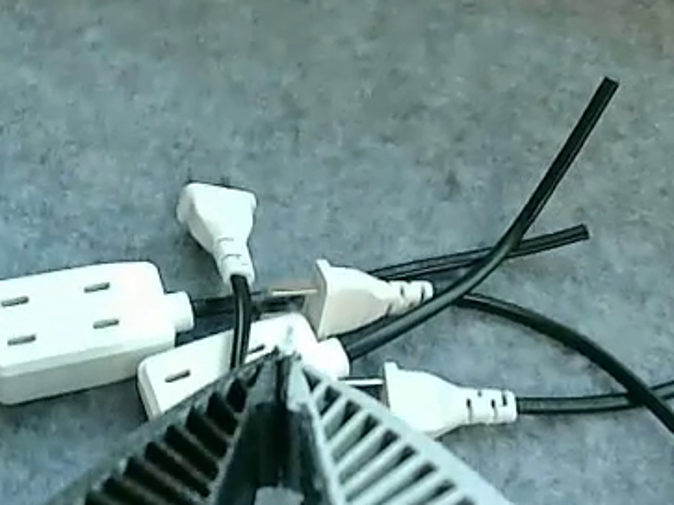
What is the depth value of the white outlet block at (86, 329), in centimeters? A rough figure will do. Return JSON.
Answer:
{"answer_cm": 22}
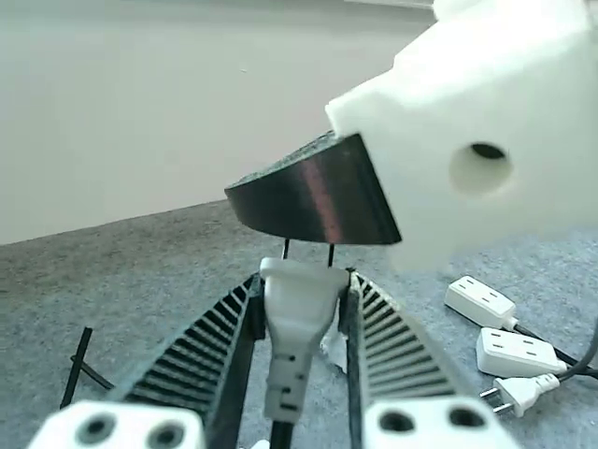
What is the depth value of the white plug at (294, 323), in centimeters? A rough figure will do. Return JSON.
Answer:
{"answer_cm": 12}
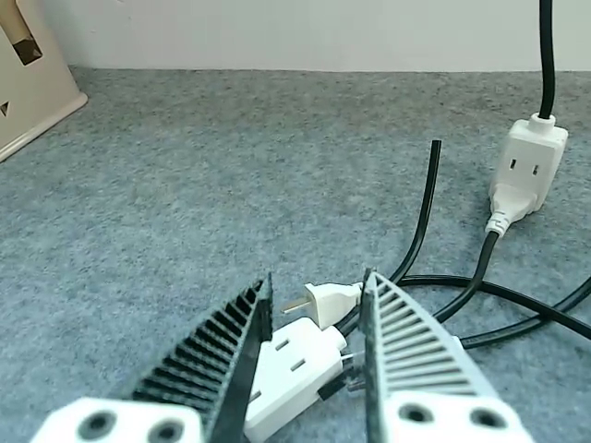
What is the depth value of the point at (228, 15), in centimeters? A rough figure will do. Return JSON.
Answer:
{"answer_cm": 39}
